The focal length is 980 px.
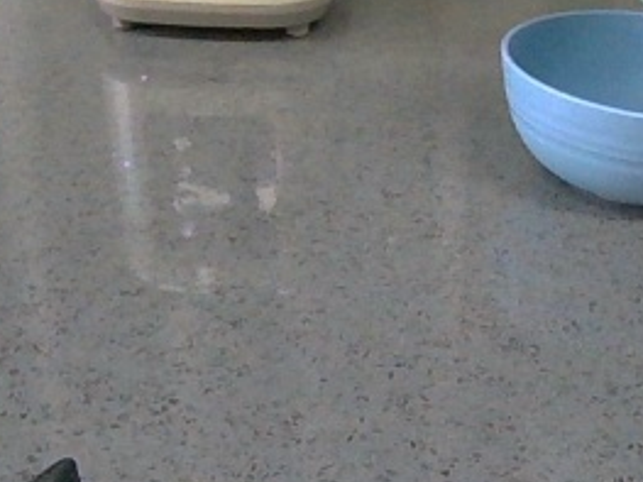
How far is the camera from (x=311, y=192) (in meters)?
0.430

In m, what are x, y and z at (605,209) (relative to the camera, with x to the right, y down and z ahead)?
(0.122, -0.014, 0.415)

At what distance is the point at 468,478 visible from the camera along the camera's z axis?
0.275 metres

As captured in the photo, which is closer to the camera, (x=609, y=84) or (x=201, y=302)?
(x=201, y=302)

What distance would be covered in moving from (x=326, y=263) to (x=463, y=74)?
22.0 centimetres

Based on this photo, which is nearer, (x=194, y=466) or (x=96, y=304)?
(x=194, y=466)

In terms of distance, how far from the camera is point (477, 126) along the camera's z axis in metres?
0.494

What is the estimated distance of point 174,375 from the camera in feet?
1.046

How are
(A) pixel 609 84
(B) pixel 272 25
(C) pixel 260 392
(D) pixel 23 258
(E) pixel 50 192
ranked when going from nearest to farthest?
(C) pixel 260 392 → (D) pixel 23 258 → (E) pixel 50 192 → (A) pixel 609 84 → (B) pixel 272 25

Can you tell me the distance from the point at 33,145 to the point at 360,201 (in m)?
0.162

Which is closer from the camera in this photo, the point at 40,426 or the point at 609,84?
the point at 40,426

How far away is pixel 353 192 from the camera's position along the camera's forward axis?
16.92 inches

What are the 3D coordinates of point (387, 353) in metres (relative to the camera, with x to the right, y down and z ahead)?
(0.022, 0.038, 0.327)

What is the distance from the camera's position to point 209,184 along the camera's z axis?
43.7cm

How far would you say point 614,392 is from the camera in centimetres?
30.8

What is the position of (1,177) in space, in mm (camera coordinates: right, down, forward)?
(-141, -28, 444)

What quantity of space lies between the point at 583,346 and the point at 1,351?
0.196 m

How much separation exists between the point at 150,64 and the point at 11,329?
26.0 centimetres

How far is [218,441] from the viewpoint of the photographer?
11.42 inches

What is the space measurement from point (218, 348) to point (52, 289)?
74mm

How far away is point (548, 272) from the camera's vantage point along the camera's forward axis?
372 mm

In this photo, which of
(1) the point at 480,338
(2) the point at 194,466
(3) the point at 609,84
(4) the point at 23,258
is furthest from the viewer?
(3) the point at 609,84

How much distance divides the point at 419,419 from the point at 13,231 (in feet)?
0.638
